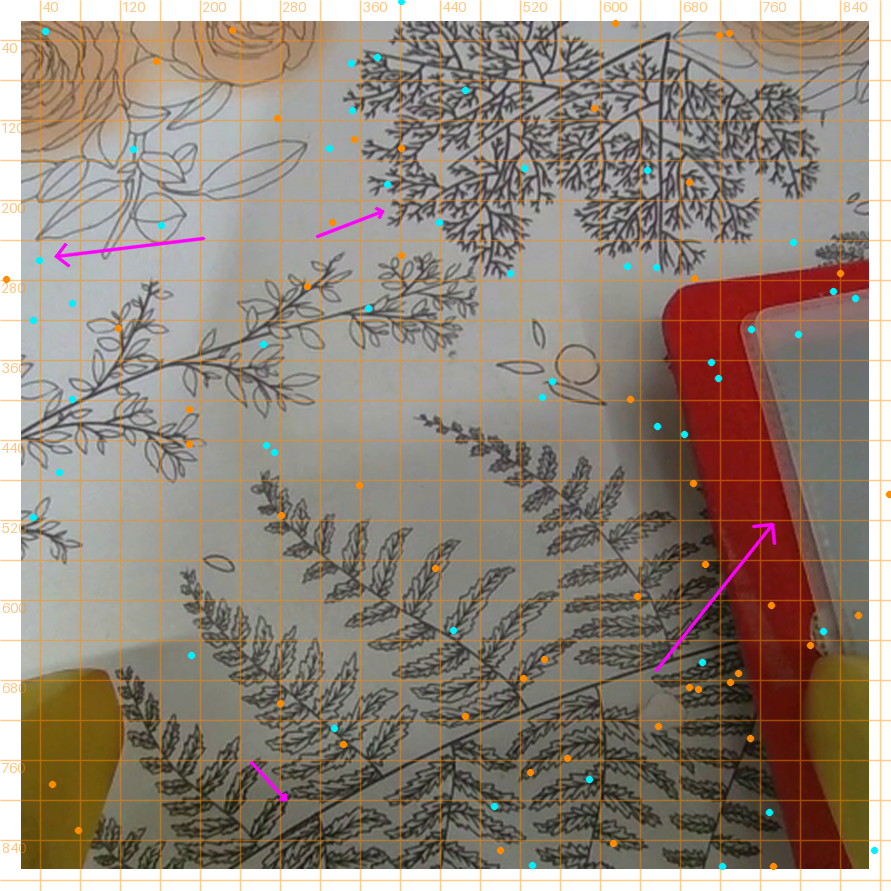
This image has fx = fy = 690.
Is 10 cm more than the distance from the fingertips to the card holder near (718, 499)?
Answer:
Yes.
